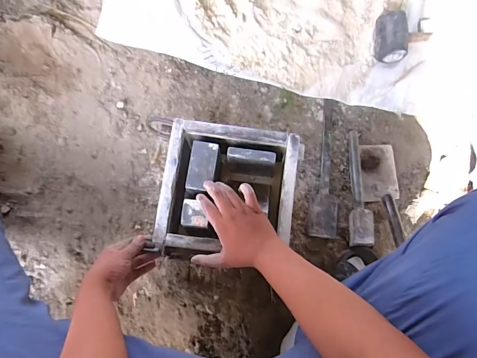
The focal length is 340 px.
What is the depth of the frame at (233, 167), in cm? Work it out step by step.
Edge pixels: (159, 191), (295, 190)
Real size ≈ 26.7 cm
Apparent size = √((295 - 159)² + (191 - 190)²) = 136 px
Distance = focal length · real size / apparent size = 340 · 26.7 / 136 = 66.8 cm
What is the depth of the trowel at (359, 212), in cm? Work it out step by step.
Edge pixels: (356, 131), (356, 246)
Real size ≈ 24.9 cm
Apparent size = 246 - 131 = 115 px
Distance = focal length · real size / apparent size = 340 · 24.9 / 115 = 73.6 cm
